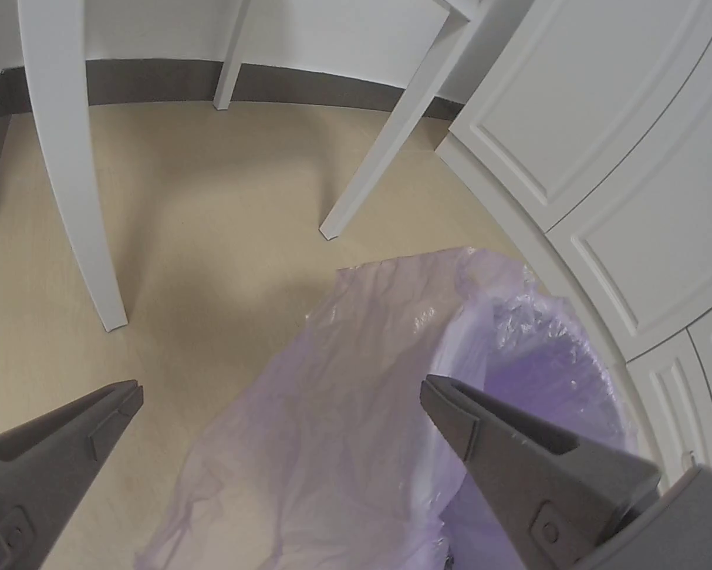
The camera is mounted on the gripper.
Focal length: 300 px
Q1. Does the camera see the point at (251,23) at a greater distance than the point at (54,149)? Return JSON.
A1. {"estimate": true}

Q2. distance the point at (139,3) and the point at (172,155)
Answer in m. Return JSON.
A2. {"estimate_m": 0.273}

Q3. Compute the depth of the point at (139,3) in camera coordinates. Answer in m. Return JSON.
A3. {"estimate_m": 0.266}

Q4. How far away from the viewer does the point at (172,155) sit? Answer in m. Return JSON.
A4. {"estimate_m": 0.395}

